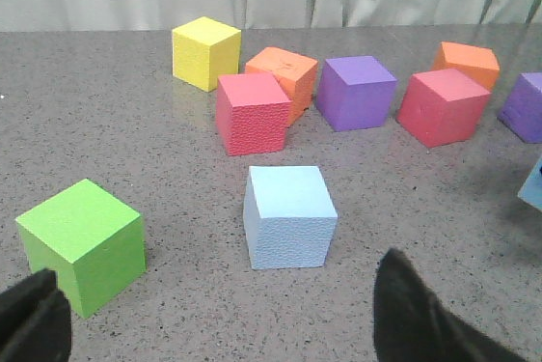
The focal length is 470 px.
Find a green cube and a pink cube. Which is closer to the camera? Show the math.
Green cube: at (84, 235), depth ~ 31.5 cm
Pink cube: at (254, 106), depth ~ 45.6 cm
Comparison: 31.5 < 45.6
Closer: green cube
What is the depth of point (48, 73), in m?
0.587
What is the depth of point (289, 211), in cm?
35.0
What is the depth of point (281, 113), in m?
0.469
